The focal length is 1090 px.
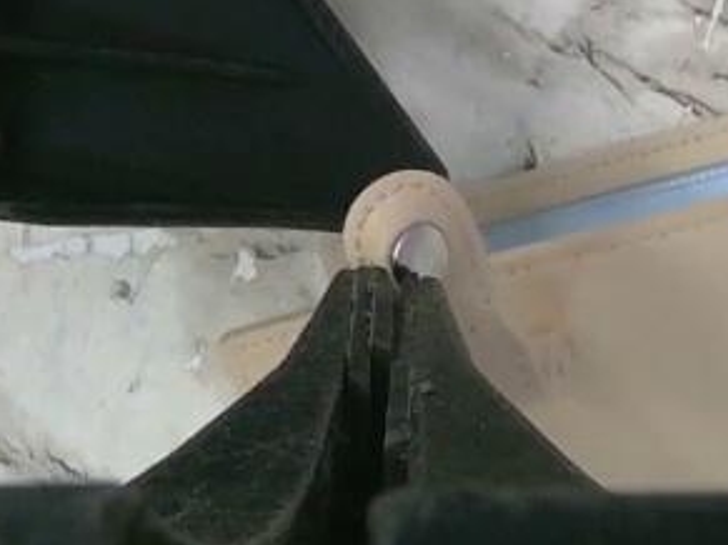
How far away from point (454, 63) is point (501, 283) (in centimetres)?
5.5

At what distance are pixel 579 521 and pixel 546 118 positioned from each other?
0.223 metres

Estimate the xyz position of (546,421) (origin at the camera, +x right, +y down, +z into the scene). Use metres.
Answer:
(0.041, 0.032, 0.243)

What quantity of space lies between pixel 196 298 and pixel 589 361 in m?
0.105

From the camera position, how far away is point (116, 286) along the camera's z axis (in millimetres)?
297

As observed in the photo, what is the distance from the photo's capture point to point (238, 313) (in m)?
0.281

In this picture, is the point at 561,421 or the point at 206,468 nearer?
the point at 206,468

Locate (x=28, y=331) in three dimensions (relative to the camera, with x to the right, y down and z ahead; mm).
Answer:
(-91, 15, 308)

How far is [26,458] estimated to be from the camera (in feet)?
1.002

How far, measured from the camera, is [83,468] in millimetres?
297

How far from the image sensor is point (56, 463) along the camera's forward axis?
302mm

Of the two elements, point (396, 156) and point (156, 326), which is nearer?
point (396, 156)

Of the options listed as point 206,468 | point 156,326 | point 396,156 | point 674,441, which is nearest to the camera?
point 206,468

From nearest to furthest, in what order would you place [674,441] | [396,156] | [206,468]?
[206,468]
[396,156]
[674,441]

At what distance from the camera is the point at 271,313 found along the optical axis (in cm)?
27.7

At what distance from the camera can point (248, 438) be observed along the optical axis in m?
0.091

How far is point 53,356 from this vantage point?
30.4 centimetres

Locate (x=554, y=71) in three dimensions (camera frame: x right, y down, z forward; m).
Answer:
(0.045, -0.047, 0.249)

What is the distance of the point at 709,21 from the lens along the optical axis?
235 millimetres

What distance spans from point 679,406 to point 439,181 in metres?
0.107

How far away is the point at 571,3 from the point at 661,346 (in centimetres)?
8.2

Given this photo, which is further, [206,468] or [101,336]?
[101,336]

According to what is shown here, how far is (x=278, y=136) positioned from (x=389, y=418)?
8.3cm
